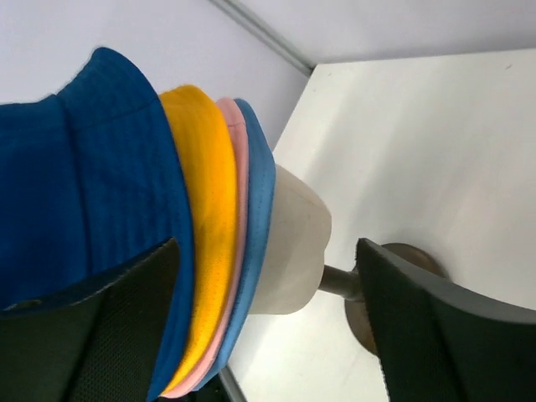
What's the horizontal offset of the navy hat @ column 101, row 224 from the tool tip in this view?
left: 8 cm
